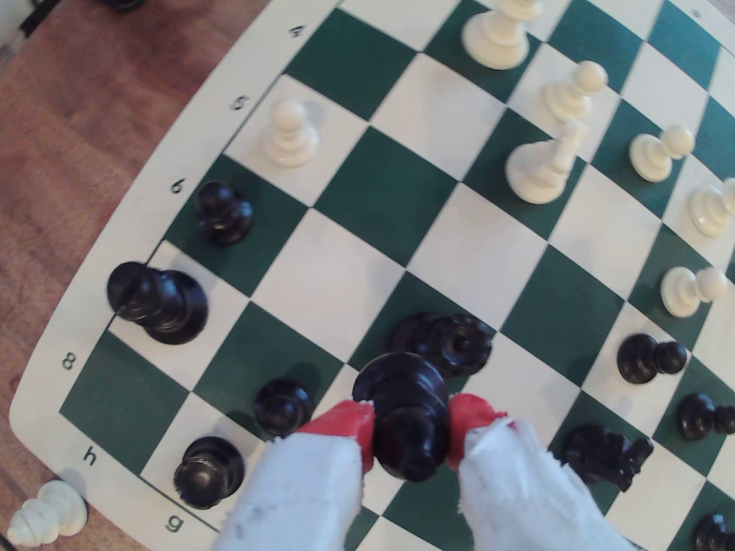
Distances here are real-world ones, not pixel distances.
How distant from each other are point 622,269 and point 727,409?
0.233ft

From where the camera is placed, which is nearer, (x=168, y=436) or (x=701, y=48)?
(x=168, y=436)

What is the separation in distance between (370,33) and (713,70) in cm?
16.8

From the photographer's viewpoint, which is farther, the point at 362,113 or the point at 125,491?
the point at 362,113

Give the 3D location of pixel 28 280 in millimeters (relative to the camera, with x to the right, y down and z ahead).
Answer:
(-128, 1, 204)

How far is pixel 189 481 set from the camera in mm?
173

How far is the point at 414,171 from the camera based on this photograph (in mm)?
223

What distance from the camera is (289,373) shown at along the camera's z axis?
20.8 centimetres

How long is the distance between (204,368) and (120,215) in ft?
0.208

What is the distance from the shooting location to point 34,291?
0.667 ft

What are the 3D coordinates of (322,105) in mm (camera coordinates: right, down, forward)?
(-17, -62, 223)

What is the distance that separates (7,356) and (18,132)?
0.090 m

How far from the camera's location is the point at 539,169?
0.205 metres

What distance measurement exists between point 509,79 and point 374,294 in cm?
10.1

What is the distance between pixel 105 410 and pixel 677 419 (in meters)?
0.217

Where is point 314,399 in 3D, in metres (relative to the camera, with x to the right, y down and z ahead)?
(-0.018, 0.041, 0.208)

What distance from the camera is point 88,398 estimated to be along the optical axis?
0.199 metres

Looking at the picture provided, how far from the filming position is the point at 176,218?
21.2 cm

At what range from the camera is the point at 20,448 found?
0.193 m

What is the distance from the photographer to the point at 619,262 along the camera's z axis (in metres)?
0.227

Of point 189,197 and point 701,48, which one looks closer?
point 189,197
